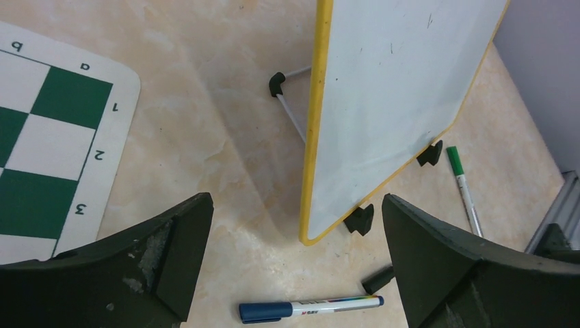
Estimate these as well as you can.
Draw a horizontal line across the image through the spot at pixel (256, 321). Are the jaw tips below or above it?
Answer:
Above.
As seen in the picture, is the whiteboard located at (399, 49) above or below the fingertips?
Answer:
Above.
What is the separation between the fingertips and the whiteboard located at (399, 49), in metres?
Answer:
0.121 m.
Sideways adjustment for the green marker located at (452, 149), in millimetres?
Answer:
218 mm to the right.
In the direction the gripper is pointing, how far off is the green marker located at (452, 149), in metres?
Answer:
0.197 m.
